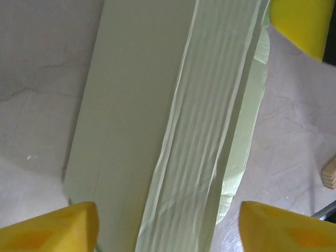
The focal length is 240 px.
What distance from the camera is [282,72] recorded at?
0.908 ft

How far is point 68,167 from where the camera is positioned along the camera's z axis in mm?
168

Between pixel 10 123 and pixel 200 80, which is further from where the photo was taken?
pixel 10 123

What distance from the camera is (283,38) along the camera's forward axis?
26.8 centimetres

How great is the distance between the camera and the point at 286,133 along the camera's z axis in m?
0.298

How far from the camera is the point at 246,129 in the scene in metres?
0.260

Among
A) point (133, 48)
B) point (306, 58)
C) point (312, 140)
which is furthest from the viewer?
point (312, 140)

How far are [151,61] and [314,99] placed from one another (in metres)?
0.294

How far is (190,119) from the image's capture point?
91 millimetres

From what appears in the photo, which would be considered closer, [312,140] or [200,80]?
[200,80]

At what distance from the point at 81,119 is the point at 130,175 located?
0.081 metres

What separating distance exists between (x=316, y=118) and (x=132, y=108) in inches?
12.10

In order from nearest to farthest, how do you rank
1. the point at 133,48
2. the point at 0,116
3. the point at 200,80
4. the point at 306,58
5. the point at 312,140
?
the point at 200,80 → the point at 133,48 → the point at 0,116 → the point at 306,58 → the point at 312,140

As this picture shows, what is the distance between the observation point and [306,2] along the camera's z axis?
109mm

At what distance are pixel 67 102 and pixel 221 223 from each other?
203 millimetres

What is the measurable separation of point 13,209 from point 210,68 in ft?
0.522

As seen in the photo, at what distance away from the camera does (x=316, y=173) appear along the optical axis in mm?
348

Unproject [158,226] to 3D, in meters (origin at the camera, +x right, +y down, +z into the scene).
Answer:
(-0.003, 0.037, 0.091)

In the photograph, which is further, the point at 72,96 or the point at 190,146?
the point at 72,96

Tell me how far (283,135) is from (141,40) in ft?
0.806

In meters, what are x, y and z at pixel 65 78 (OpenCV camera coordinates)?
(-0.071, -0.032, 0.165)

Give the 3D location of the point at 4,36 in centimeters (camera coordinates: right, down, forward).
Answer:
(-9.9, -5.5, 14.5)

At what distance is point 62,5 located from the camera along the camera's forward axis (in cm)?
15.7
